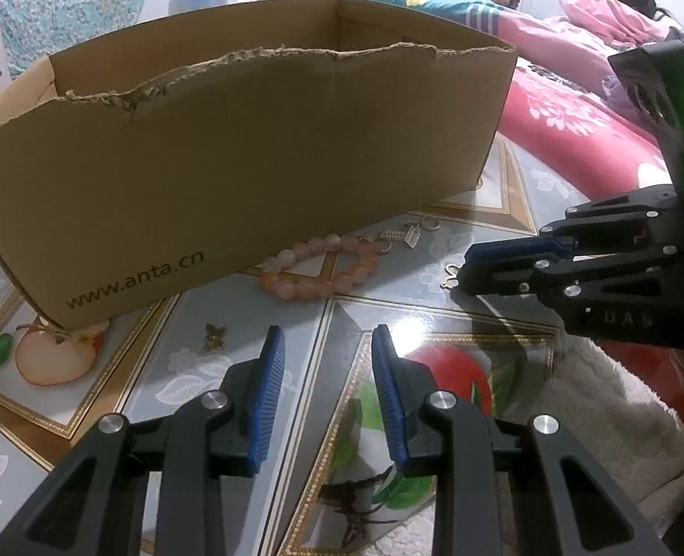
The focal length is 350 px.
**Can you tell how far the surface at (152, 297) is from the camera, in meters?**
0.160 m.

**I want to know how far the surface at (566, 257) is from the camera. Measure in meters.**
0.147 m.

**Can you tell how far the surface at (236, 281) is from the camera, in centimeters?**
17.7 cm.

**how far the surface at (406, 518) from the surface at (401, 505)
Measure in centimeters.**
0.6 cm.

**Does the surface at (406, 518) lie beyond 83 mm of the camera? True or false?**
True.

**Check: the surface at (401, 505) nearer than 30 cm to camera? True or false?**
True.

